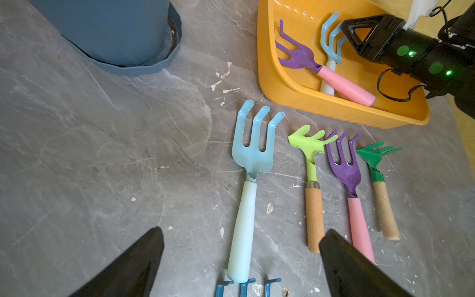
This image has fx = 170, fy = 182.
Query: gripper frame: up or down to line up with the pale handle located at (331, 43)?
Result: For pointing at the pale handle located at (331, 43), the required vertical shift in the tool frame is up.
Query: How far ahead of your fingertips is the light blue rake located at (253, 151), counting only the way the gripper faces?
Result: Approximately 14.6 centimetres.
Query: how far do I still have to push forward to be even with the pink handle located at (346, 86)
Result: It's 23.2 centimetres.
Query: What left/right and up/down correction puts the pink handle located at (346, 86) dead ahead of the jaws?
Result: Go 18.5 centimetres to the right and 4.2 centimetres up.
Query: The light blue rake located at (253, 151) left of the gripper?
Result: No
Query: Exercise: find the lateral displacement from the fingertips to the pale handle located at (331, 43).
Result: 18.7 centimetres to the right, roughly.
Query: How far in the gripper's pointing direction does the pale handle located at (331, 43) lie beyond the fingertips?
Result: Looks like 32.0 centimetres.
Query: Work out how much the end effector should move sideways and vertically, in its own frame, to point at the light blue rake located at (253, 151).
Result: To center the light blue rake located at (253, 151) on the tool axis, the gripper moves 2.1 centimetres to the right and 2.9 centimetres down.
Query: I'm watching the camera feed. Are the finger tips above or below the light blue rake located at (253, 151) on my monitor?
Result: In the image, the finger tips are below the light blue rake located at (253, 151).
